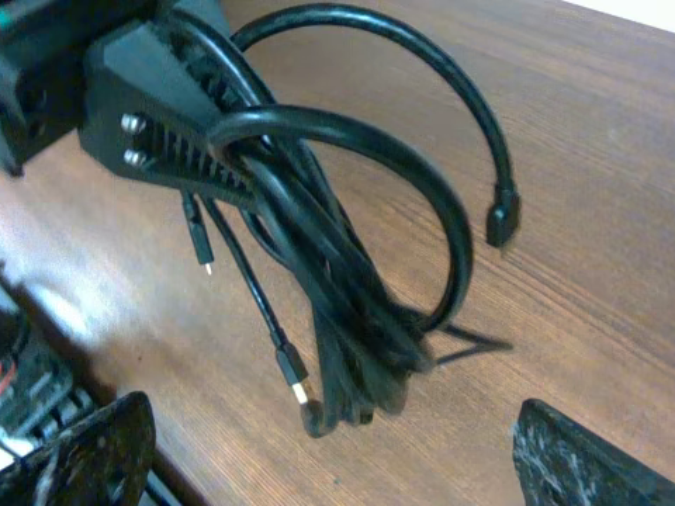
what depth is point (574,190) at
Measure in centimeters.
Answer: It's 47.0 centimeters away.
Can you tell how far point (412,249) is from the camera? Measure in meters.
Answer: I'd estimate 0.462 meters.
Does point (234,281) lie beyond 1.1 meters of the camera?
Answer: no
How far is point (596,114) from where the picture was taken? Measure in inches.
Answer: Its depth is about 20.3 inches.
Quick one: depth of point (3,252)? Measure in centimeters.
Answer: Around 53.9 centimeters.
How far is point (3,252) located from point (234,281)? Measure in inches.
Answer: Around 11.8 inches, point to point.
